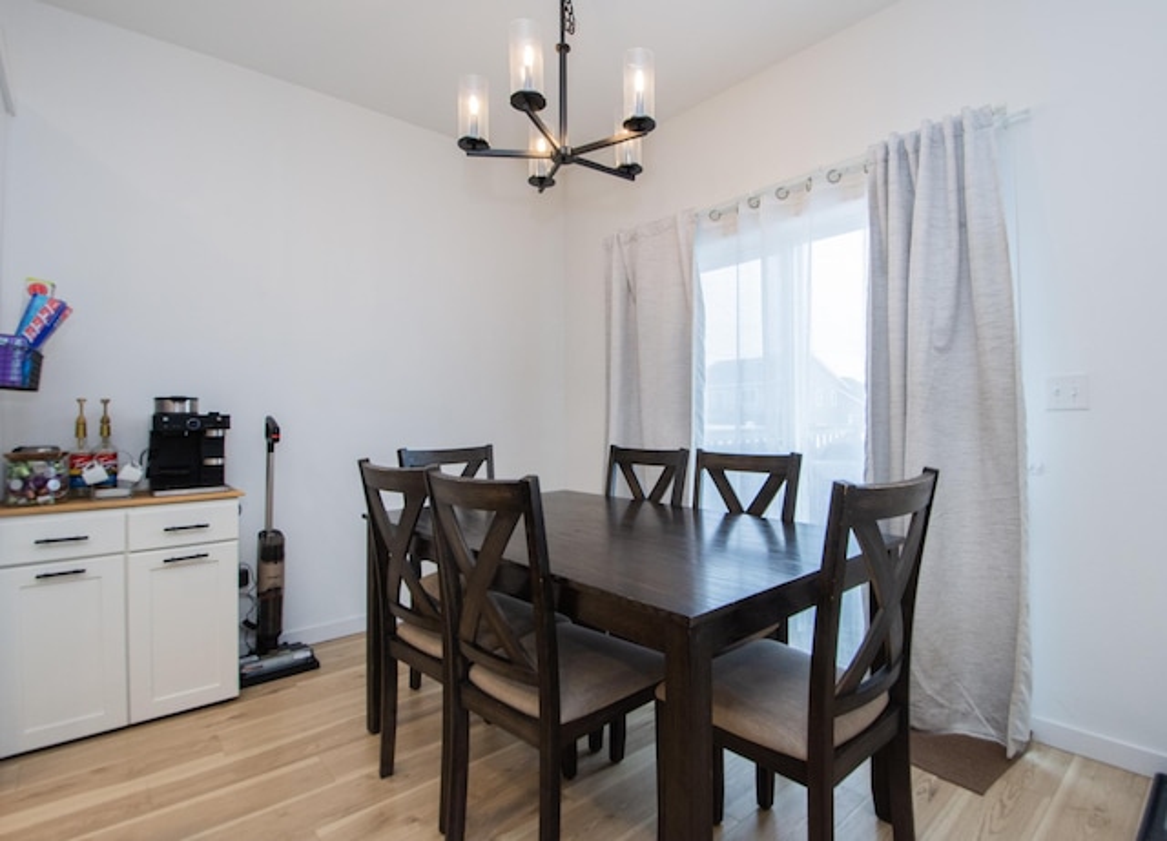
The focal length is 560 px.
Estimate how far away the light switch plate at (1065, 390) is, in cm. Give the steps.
Opposite edges: (1046, 392), (1089, 392)
Actual size ≈ 14.5 cm
Size in the image = 1089 − 1046 = 43 px
Distance = focal length × actual size / size in the image = 560 × 14.5 / 43 = 188.8 cm
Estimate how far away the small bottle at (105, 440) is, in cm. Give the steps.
Opposite edges: (107, 398), (106, 488)
Actual size ≈ 36.4 cm
Size in the image = √((107 − 106)² + (488 − 398)²) = 90 px
Distance = focal length × actual size / size in the image = 560 × 36.4 / 90 = 226.5 cm
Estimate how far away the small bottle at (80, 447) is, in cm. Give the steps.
Opposite edges: (86, 398), (76, 497)
Actual size ≈ 38.2 cm
Size in the image = √((86 − 76)² + (497 − 398)²) = 100 px
Distance = focal length × actual size / size in the image = 560 × 38.2 / 100 = 213.9 cm
